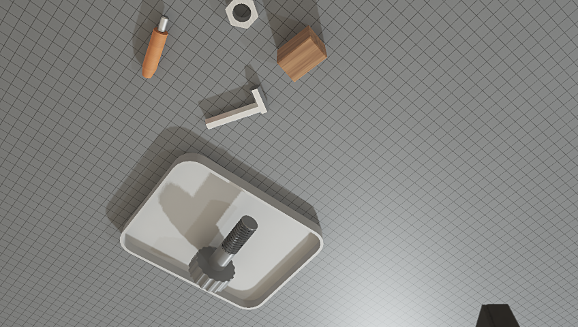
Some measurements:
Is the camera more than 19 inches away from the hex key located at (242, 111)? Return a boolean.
false
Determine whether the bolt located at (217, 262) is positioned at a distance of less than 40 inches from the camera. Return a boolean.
true
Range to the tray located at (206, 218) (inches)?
17.5 inches
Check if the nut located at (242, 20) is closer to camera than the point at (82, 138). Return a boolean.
true
